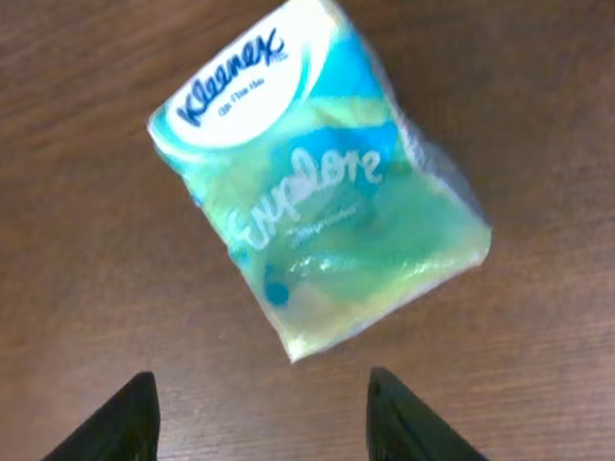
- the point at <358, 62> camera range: 10 centimeters.
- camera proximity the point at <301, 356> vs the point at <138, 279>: The point at <301, 356>.
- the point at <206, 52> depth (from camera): 14 centimeters.
